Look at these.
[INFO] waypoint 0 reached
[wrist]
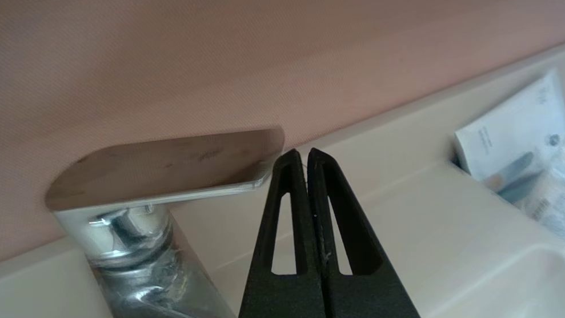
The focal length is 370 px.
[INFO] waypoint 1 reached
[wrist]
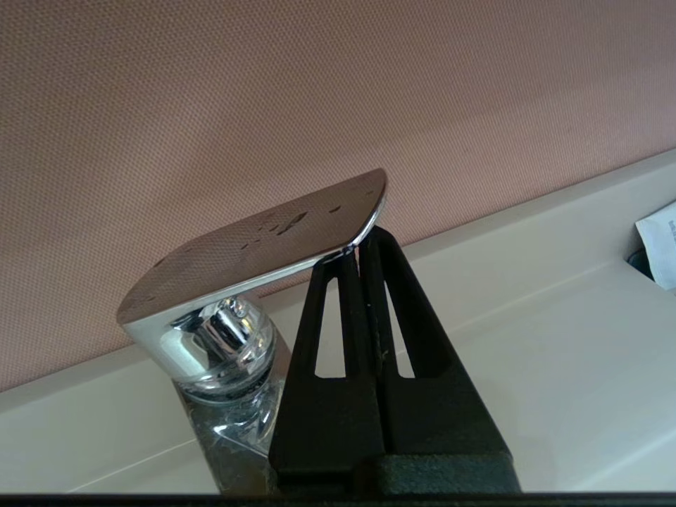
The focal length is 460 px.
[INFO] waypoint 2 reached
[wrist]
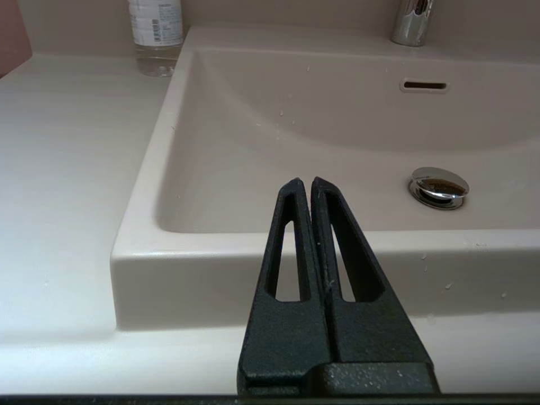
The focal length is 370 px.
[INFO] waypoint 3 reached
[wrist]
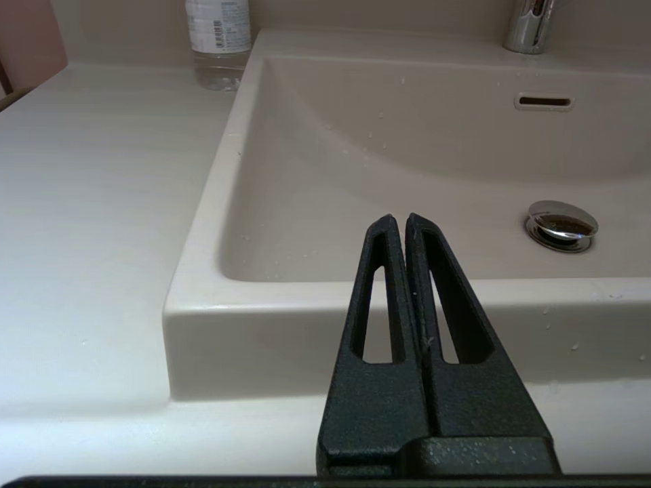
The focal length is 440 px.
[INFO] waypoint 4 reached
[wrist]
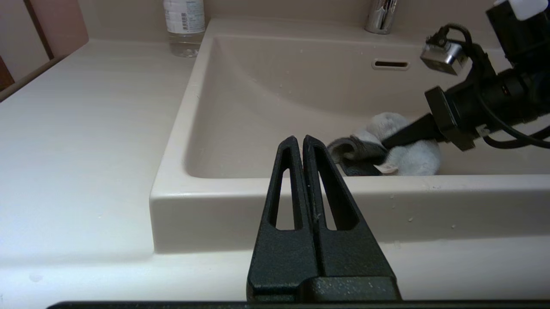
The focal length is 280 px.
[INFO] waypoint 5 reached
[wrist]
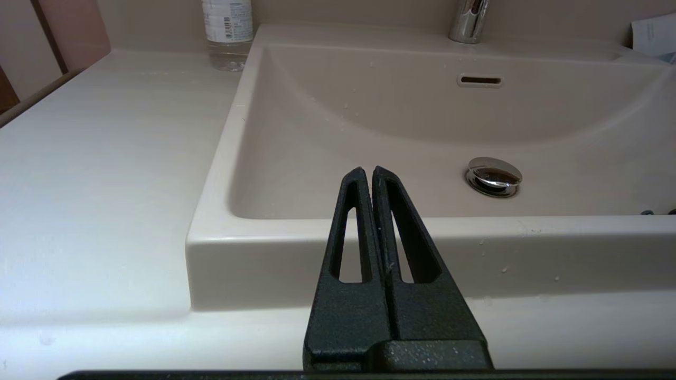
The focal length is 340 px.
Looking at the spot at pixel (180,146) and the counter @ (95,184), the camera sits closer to the counter @ (95,184).
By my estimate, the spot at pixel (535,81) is 0.493 m from the camera.
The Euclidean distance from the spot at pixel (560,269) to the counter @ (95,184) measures 0.355 m.
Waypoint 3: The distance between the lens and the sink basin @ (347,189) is 0.427 m.
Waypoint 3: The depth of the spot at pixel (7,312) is 0.255 m.
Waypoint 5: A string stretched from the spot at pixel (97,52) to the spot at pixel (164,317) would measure 0.526 m.
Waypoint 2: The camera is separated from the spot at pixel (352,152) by 0.505 m.
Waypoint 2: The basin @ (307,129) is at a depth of 0.493 m.
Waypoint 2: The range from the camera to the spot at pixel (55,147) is 0.352 m.
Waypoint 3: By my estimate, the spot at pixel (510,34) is 0.506 m from the camera.
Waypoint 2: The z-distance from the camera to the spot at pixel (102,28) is 0.518 m.
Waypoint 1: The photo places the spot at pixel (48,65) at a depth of 0.172 m.
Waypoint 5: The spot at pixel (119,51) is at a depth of 0.514 m.
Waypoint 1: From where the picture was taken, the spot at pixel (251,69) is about 0.208 m away.
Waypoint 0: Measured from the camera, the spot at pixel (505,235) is 0.332 m away.
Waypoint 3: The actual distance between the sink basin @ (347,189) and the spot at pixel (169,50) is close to 0.293 m.
